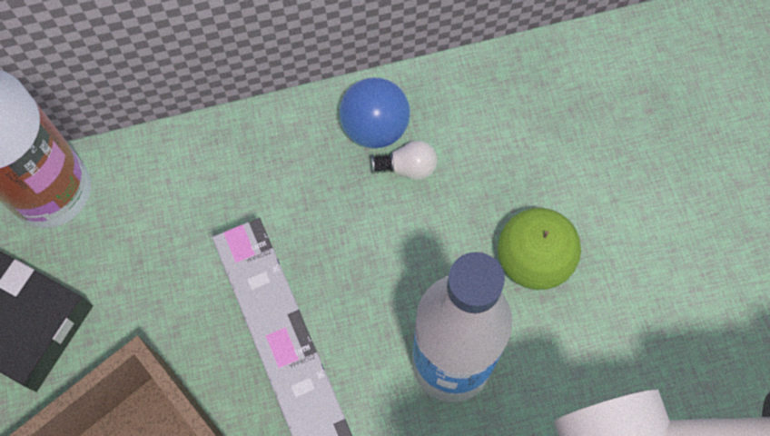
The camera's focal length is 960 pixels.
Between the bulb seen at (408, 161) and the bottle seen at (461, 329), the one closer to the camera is the bottle.
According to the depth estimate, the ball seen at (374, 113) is 74.2 cm from the camera.
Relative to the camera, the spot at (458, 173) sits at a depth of 78.2 cm.
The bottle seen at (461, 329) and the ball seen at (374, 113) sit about 24.0 cm from each other.
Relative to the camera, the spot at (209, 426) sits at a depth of 65.1 cm.
